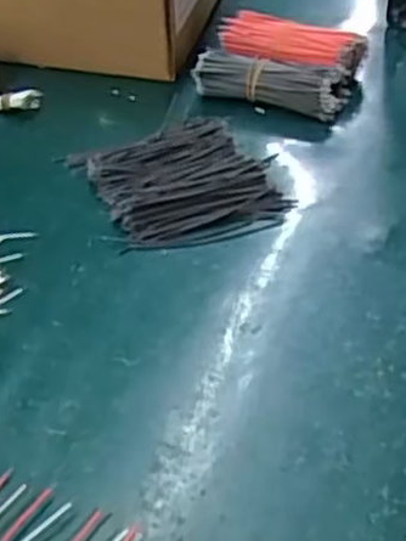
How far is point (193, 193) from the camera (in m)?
0.484
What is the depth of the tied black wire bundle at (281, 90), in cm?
55.2
